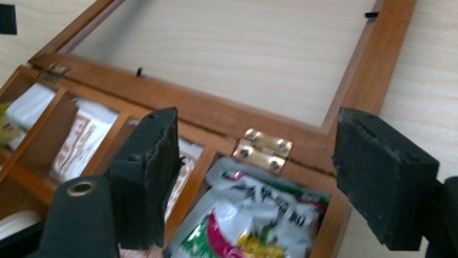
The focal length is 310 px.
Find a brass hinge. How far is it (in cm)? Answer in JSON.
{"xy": [262, 150], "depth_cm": 14.5}
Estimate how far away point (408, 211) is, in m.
0.065
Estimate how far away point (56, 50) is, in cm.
25.1
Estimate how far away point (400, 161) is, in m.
0.063
